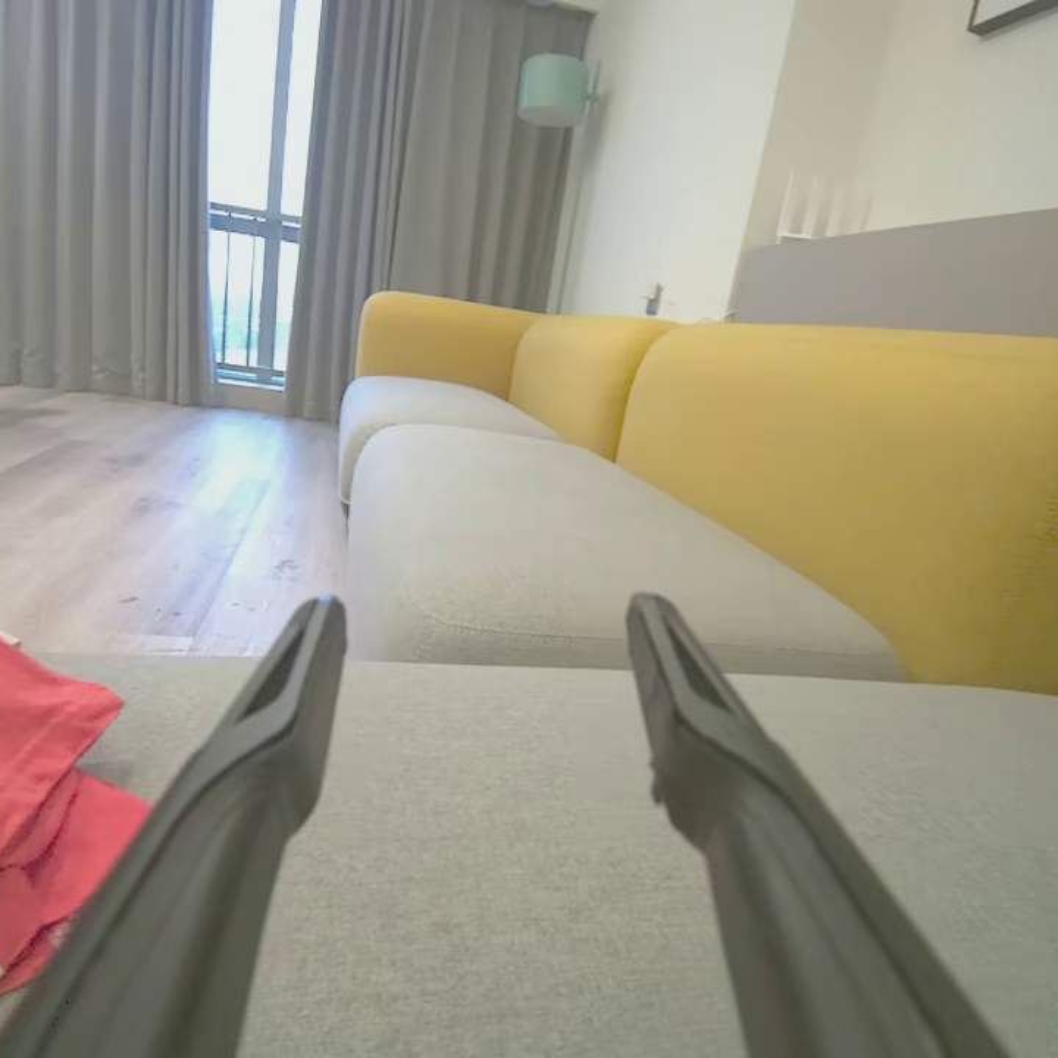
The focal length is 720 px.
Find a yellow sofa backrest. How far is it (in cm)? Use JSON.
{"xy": [1007, 487], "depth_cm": 71.9}
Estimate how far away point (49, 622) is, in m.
1.215
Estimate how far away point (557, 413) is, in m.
2.156
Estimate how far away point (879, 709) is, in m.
0.508
